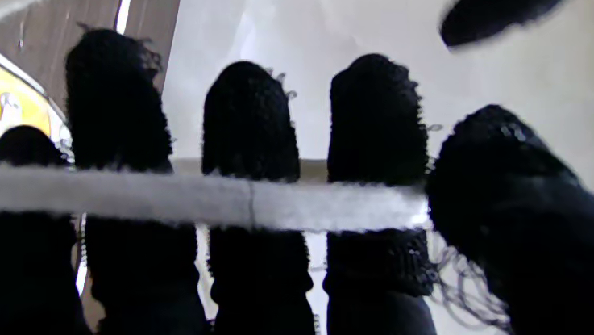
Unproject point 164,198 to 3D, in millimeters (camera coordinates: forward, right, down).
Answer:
(83, -26, 6)

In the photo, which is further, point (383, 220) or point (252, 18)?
point (252, 18)

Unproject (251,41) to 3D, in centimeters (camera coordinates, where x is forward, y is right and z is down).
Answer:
(51.0, -5.4, -14.6)

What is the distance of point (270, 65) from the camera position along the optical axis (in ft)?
1.667

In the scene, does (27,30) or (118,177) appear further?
(27,30)

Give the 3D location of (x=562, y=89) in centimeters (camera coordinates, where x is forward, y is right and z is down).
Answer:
(52.7, 28.3, -8.5)

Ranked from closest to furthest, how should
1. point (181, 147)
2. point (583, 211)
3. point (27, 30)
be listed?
point (583, 211)
point (27, 30)
point (181, 147)

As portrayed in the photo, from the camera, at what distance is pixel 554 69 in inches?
20.89

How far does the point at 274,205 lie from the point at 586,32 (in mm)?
575

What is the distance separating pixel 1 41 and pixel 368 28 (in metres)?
0.405

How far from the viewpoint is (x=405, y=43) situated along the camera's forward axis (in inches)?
20.58

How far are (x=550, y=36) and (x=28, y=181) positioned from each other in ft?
1.907

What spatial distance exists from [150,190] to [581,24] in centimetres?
59.3

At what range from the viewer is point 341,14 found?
20.48 inches

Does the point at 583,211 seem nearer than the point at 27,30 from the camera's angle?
Yes

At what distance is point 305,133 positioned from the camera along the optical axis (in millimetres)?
504

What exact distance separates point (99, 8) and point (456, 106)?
38.2 centimetres

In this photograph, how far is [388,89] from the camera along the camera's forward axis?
10.8 centimetres

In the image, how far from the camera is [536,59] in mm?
531

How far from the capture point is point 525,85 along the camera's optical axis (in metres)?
0.525

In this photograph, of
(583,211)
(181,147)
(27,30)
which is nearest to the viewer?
(583,211)

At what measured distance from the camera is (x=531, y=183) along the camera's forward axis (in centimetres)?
7.8
